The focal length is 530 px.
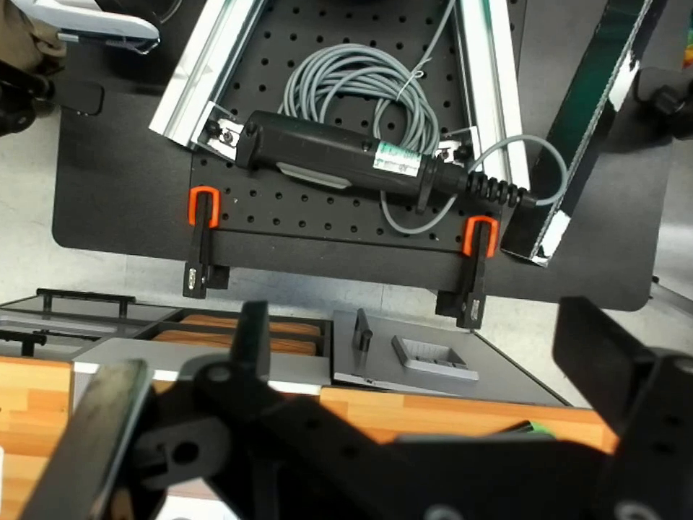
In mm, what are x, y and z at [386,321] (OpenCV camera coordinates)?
(90, 140, 1207)

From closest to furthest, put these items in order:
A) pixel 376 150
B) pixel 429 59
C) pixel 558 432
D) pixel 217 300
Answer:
pixel 376 150 < pixel 429 59 < pixel 558 432 < pixel 217 300

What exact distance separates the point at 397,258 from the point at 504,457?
1.477ft

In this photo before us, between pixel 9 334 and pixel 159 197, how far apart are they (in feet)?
1.440

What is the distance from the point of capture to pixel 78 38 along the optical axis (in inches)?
17.33

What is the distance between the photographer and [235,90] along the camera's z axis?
525 millimetres

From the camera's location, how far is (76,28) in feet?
1.359

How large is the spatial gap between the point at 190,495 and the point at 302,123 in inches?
20.79

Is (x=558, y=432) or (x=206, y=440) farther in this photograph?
(x=558, y=432)

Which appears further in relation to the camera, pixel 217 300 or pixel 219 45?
pixel 217 300

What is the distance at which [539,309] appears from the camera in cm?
126.3

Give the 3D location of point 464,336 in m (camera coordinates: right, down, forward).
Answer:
(0.259, 0.170, 1.180)

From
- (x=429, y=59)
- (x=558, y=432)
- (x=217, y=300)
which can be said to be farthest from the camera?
(x=217, y=300)

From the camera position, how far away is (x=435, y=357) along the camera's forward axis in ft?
3.013

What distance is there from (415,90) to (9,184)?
1.197m

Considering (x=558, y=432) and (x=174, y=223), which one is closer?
(x=174, y=223)

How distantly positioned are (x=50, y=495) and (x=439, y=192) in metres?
0.451

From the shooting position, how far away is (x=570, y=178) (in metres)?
0.512

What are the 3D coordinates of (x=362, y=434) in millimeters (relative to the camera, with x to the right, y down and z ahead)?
(3, 29, 90)

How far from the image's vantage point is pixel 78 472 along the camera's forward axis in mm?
84

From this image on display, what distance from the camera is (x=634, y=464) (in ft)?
0.268

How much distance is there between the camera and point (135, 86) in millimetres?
534

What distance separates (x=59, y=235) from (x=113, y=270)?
827 mm
